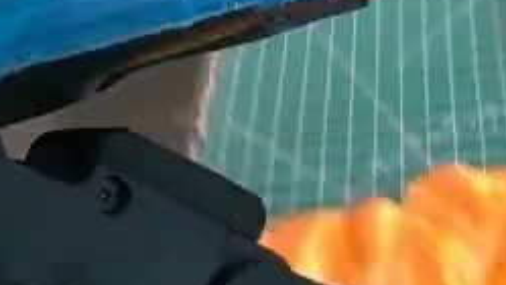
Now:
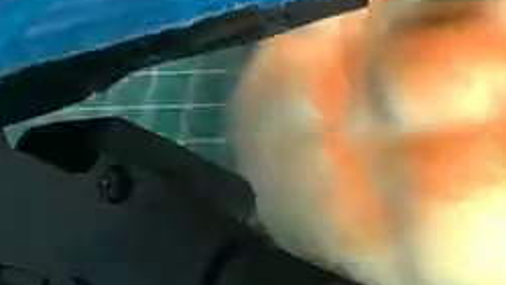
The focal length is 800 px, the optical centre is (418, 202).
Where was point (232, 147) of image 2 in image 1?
out of view
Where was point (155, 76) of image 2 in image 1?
[467, 24]
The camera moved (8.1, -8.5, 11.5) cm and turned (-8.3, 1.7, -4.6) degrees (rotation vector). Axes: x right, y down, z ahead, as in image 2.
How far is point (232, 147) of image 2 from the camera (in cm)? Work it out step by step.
Same point in image 1: out of view, so can't triangulate
Depth ~ 14.1 cm
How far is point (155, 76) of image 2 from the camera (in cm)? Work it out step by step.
Same point in image 1: (467, 24)
Lens distortion: small
Without the rotation = (467, 24) rotated by (8.3, -1.7, 4.6) degrees = (464, -98)
Parallax in x = 464 - 155 = 309 px
Pixels from centre = 464 - 418 = 46 px
Depth = (focal length * move right - pixels from centre * move ahead) / parallax = (800 * 8.1 - 46 * 11.5) / 309 = (6480 - 529) / 309 = 5951 / 309 = 19.3 cm
